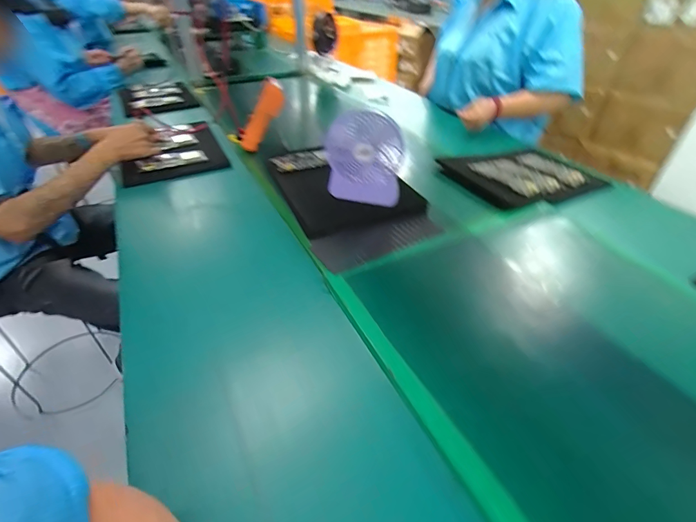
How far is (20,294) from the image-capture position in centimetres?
81.6

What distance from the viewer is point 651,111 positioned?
1126mm

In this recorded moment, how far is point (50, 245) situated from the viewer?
2.787 feet

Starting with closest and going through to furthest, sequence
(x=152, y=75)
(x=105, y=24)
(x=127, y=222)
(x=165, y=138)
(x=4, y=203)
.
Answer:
1. (x=4, y=203)
2. (x=127, y=222)
3. (x=165, y=138)
4. (x=152, y=75)
5. (x=105, y=24)

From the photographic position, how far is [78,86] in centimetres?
119.2

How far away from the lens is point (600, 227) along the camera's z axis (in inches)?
27.64

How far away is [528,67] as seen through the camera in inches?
38.56

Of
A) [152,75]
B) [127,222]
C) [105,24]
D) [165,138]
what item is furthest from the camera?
[105,24]

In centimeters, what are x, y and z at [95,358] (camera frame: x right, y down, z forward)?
(-84.5, 32.7, 121.8)

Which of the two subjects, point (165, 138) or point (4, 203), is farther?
point (165, 138)

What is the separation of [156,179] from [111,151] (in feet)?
0.354

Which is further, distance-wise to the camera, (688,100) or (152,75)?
(152,75)

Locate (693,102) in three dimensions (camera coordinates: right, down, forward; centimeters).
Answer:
(97.4, -44.8, 102.5)

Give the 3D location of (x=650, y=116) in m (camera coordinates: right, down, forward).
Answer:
(0.944, -0.449, 1.135)

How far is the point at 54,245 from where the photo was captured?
85.8cm

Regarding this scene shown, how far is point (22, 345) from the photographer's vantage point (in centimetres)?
118.5

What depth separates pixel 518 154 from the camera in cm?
92.0

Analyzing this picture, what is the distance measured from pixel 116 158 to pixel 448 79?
956 mm

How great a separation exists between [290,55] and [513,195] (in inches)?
51.72

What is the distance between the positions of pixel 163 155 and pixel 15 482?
80.4 centimetres

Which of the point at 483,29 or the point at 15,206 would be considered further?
the point at 483,29

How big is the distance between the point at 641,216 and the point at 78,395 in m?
1.557

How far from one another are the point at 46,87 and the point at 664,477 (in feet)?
5.500
